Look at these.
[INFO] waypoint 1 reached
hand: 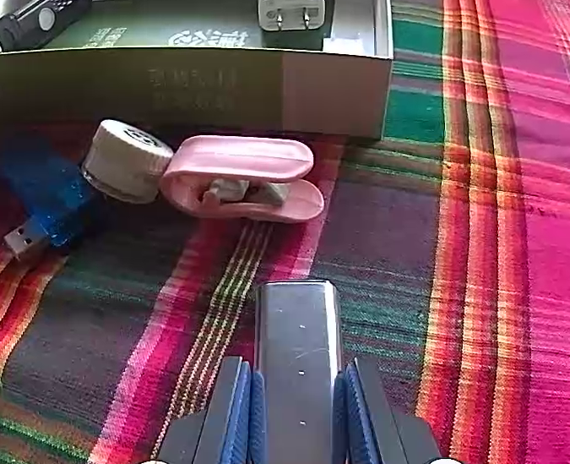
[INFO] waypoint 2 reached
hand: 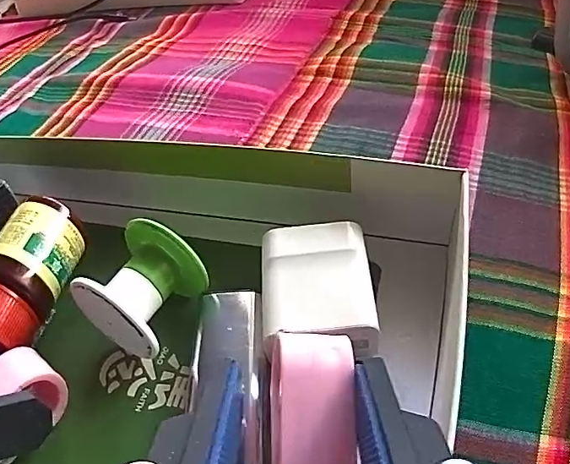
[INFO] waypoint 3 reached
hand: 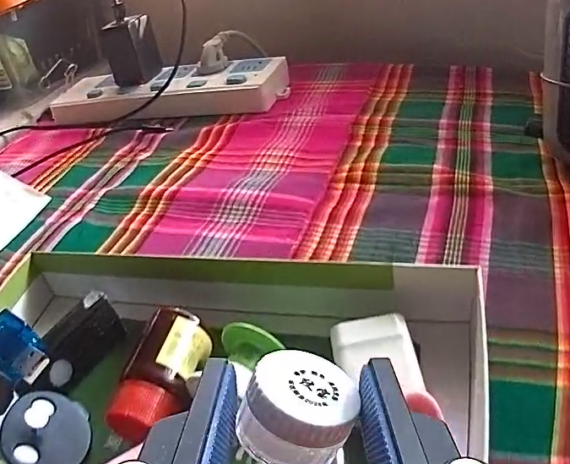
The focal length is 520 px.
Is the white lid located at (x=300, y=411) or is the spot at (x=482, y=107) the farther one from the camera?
the spot at (x=482, y=107)
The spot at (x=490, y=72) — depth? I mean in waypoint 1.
231 mm
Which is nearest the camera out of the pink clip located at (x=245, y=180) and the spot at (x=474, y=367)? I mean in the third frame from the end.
the spot at (x=474, y=367)
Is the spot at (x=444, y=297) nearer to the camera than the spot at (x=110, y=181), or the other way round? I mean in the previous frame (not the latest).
the spot at (x=444, y=297)
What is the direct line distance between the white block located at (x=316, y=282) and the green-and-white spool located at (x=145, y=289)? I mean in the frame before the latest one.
50 mm
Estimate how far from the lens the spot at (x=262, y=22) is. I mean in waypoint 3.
585 mm
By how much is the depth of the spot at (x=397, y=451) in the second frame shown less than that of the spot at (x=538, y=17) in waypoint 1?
201 mm
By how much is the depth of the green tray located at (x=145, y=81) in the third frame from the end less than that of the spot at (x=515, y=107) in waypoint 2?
57 mm
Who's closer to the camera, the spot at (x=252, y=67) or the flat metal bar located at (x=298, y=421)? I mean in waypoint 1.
the flat metal bar located at (x=298, y=421)
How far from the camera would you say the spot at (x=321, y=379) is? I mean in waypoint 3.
118 mm
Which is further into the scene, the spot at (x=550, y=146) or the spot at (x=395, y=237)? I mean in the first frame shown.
the spot at (x=550, y=146)
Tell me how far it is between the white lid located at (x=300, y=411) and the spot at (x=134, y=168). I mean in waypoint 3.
339 mm
